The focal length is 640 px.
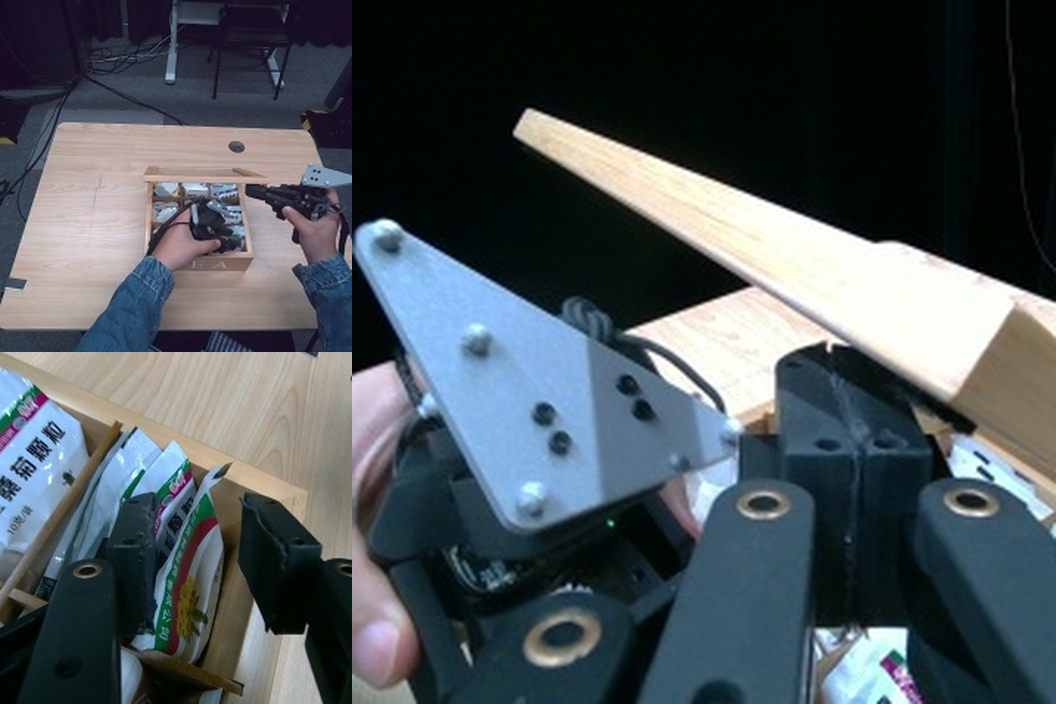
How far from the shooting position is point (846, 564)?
8.2 cm

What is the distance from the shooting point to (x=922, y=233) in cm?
159.2

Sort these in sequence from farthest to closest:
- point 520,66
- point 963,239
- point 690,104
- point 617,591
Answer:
point 963,239 → point 690,104 → point 520,66 → point 617,591

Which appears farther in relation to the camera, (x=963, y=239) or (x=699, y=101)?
(x=963, y=239)

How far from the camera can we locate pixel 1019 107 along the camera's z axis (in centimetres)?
146.9

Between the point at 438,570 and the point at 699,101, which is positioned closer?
the point at 438,570

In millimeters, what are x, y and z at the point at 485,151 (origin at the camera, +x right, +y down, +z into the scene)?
(-332, -309, 1021)

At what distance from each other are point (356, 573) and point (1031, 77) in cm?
168.4

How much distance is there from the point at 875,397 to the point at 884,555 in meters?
0.022

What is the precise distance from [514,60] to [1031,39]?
1140 millimetres

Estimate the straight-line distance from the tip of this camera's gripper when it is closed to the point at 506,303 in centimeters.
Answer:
7.3

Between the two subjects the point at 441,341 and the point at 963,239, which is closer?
the point at 441,341

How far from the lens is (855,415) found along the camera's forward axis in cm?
8.7

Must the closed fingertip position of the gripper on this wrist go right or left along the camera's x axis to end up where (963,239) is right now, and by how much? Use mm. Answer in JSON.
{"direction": "right", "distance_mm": 662}

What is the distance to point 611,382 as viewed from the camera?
145 millimetres

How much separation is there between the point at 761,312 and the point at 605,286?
659 mm

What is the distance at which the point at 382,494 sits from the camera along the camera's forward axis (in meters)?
0.179

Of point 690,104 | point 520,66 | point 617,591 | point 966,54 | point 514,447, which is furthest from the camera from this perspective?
point 966,54

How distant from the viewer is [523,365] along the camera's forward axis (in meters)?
0.136

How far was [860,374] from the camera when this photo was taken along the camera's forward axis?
0.100m

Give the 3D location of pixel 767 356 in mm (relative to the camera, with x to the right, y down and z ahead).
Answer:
(54, 4, 532)

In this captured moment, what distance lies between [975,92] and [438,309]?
5.203 ft

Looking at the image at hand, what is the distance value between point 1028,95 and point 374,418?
5.441 ft

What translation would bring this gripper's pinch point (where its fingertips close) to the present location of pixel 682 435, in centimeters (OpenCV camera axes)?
(-2.6, 1.0, 3.6)

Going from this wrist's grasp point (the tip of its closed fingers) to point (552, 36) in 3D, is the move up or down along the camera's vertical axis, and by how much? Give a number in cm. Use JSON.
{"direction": "up", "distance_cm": 49.6}

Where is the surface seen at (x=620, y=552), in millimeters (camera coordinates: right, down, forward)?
(-23, 57, 184)

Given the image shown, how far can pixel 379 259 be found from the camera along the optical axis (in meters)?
0.132
